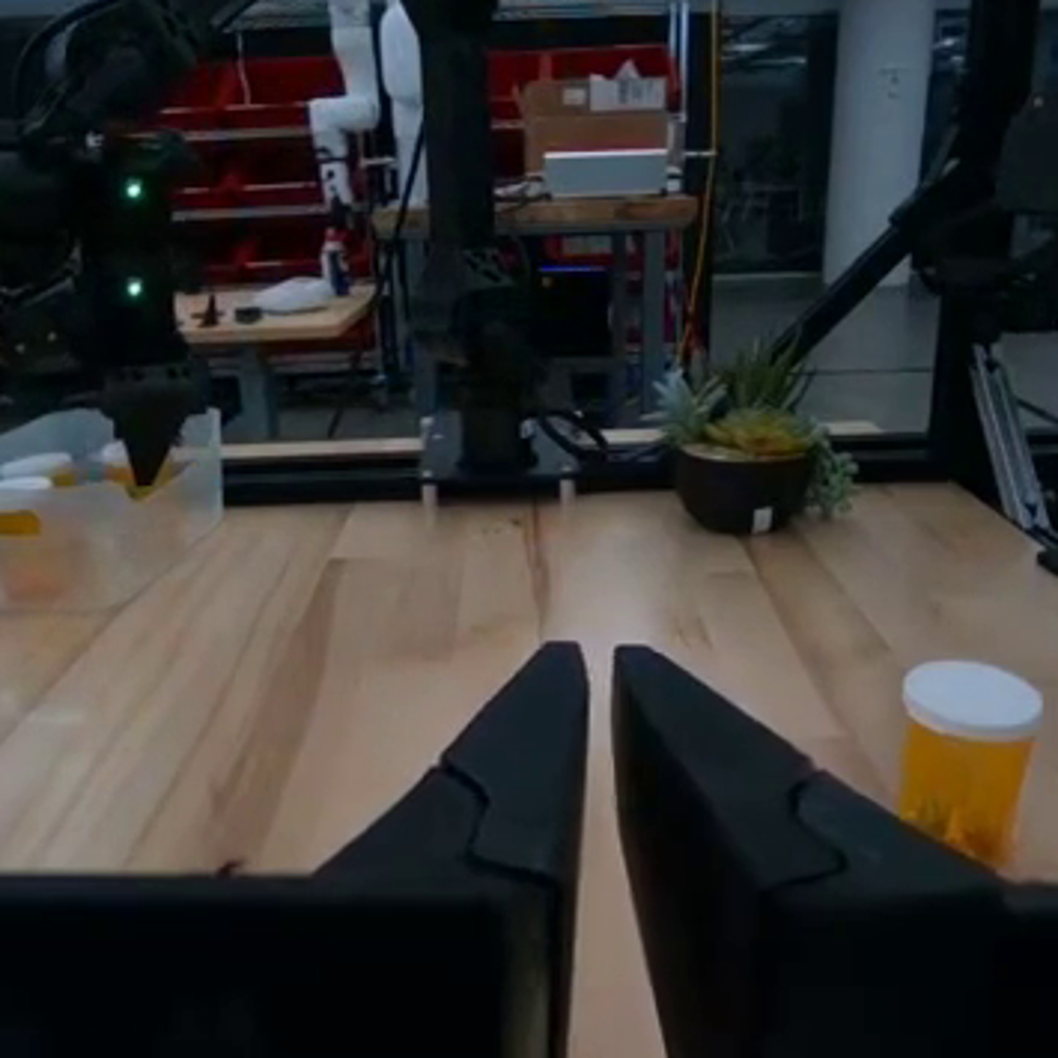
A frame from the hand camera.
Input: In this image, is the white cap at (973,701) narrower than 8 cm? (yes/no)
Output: Yes
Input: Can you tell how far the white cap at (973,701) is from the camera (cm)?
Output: Somewhere near 33.7 cm.
